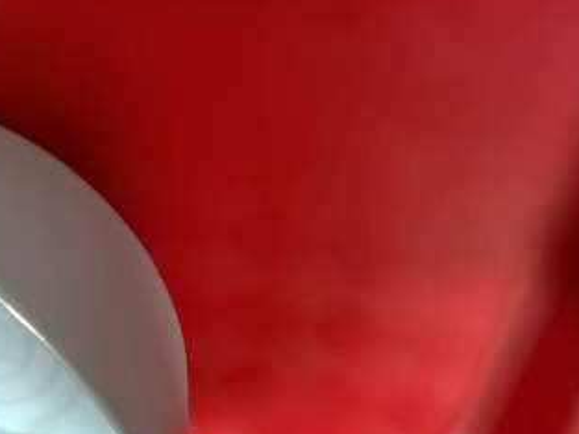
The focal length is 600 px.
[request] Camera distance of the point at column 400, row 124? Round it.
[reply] 0.10 m
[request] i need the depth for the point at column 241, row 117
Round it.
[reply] 0.10 m
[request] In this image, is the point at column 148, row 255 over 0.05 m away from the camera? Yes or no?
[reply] Yes
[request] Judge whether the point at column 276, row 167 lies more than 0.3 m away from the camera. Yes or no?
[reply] No
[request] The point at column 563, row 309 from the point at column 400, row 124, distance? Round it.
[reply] 0.04 m
